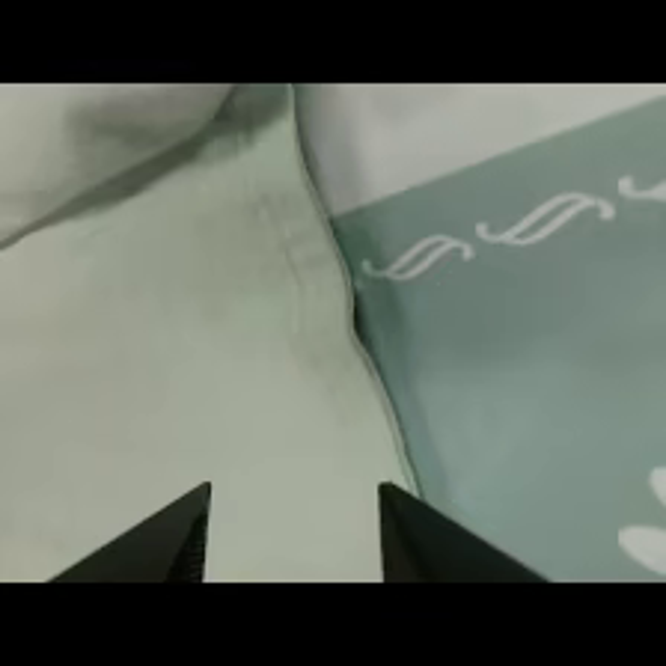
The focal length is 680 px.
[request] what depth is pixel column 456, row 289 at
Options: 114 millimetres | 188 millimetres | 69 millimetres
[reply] 188 millimetres
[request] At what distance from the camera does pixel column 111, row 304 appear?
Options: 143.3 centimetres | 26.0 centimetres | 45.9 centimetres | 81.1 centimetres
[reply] 26.0 centimetres
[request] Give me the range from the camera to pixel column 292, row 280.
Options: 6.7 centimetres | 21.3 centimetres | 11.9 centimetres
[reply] 21.3 centimetres
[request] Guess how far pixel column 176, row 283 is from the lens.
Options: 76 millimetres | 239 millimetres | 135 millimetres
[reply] 239 millimetres
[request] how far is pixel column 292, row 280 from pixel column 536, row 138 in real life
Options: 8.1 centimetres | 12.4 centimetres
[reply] 8.1 centimetres
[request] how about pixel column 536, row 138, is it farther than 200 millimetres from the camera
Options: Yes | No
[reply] No
